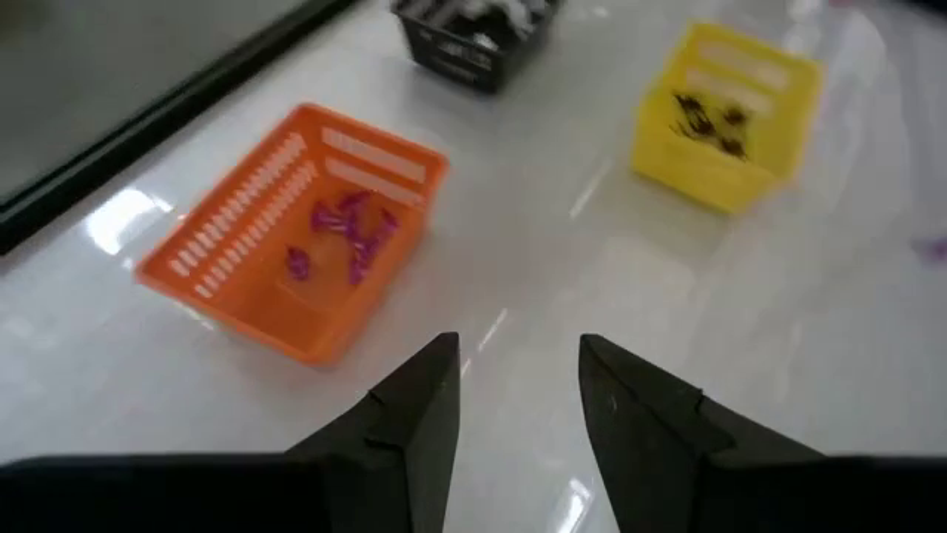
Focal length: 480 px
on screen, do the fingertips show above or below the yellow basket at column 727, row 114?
The fingertips appear below the yellow basket at column 727, row 114 in the picture.
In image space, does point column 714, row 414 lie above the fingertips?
No.
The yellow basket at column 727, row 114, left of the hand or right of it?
Right, I think.
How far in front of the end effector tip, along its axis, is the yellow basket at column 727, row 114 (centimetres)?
About 34.7 centimetres, forward only.
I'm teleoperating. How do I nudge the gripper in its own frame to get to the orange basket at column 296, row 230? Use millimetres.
It's 135 millimetres to the left, 30 millimetres down and 222 millimetres forward in the gripper's frame.
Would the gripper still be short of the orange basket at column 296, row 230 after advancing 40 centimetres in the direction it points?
no
